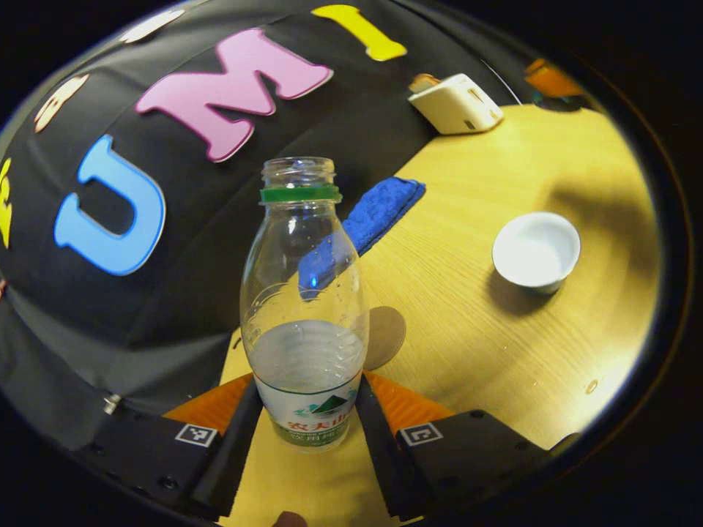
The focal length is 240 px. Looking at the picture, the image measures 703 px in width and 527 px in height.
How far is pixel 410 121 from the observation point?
0.46m

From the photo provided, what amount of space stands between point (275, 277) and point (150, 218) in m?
0.46

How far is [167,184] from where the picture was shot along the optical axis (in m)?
0.33

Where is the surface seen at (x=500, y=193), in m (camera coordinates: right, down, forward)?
(0.218, -0.111, 0.272)

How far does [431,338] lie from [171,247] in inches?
20.20

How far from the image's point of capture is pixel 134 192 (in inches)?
11.62

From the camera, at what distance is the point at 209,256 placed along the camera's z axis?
1.452 ft

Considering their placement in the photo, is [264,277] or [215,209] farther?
[215,209]

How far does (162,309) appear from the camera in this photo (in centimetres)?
44.2

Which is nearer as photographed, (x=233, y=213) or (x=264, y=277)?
(x=264, y=277)

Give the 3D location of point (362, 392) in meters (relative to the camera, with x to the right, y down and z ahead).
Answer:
(0.010, 0.084, 0.116)

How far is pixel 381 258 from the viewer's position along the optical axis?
1.228 feet

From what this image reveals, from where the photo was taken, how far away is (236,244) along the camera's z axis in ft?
1.50

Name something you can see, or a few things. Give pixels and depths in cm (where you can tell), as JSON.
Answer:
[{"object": "white teacup", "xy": [536, 251]}, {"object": "wooden table", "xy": [470, 345], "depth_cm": 17.7}, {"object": "clear plastic water bottle", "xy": [304, 307]}]

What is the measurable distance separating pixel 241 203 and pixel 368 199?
0.26 meters

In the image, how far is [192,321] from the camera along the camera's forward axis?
19.49 inches

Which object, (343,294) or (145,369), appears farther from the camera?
(145,369)

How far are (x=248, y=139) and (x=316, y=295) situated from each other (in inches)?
16.83
